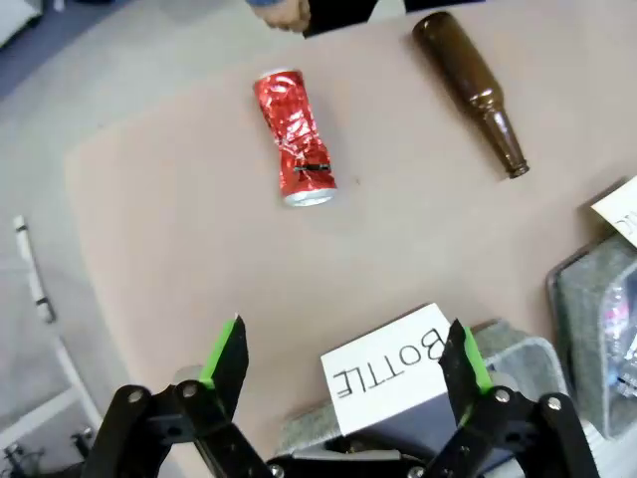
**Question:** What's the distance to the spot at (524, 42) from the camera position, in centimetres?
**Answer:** 29 centimetres

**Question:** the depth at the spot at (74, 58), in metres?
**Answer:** 0.82 metres

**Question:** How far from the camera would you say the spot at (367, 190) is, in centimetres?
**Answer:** 29 centimetres

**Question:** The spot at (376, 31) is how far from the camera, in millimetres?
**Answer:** 285 millimetres

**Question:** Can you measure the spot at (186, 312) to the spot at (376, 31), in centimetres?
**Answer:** 31 centimetres

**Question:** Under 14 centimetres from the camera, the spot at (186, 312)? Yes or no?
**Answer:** no

